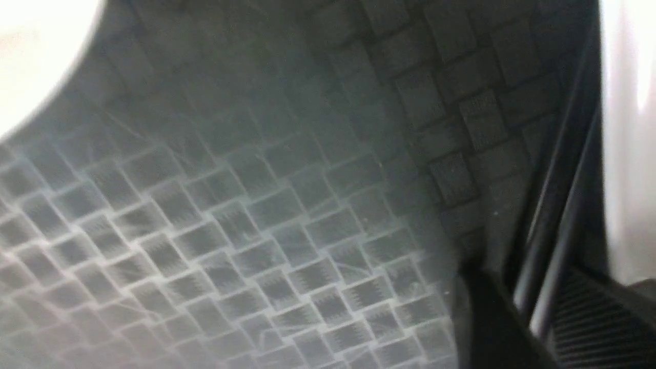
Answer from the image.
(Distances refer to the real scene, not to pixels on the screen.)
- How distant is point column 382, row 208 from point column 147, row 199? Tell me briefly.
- 5.3 centimetres
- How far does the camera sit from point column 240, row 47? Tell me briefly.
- Roughly 9.0 centimetres.
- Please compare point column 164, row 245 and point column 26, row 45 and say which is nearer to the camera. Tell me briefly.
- I'd say point column 26, row 45.
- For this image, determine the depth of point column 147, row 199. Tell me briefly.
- Estimated at 10.5 centimetres.
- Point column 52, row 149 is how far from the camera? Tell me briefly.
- Maybe 10.0 centimetres.
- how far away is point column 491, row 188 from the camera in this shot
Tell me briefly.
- Depth: 10.3 centimetres.
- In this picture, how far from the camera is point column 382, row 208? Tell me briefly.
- Roughly 10.6 centimetres from the viewpoint.
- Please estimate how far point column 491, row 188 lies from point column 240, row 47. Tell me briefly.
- Around 6.1 centimetres.
